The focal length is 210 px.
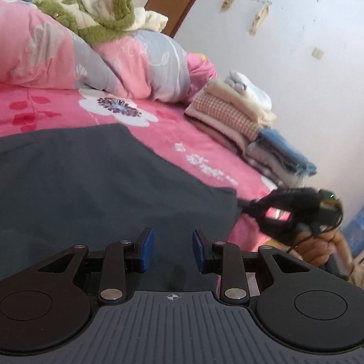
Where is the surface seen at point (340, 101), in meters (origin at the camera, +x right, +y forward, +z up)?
(1.151, 1.115, 0.580)

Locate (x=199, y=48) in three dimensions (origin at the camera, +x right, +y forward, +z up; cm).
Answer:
(17.4, 172.8, 128.4)

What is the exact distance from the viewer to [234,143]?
697 mm

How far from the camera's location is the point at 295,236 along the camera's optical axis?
0.30 m

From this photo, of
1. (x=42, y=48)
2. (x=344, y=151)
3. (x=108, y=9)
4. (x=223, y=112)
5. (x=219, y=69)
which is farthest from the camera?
(x=219, y=69)

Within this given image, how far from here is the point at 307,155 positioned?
1.33 metres

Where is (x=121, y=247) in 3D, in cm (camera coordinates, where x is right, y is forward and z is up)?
(-2.8, 9.1, -3.0)

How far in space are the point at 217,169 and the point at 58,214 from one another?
0.36 metres

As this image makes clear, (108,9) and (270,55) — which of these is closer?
(108,9)

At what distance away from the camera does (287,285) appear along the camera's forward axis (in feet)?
0.20

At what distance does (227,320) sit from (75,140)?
296 millimetres

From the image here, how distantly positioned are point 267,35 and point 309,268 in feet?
6.26

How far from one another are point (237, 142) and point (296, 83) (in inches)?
43.57

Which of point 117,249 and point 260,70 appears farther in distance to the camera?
point 260,70

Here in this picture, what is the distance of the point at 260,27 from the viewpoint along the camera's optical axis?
135.6cm

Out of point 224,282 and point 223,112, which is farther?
point 223,112

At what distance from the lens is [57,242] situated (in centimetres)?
14.6

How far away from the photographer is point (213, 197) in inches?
12.24

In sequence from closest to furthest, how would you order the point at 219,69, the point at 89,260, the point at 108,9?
the point at 89,260, the point at 108,9, the point at 219,69

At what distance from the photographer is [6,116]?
0.25m

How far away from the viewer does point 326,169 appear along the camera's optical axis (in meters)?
1.25

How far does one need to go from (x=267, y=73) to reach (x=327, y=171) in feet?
2.89

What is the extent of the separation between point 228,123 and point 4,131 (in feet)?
2.06
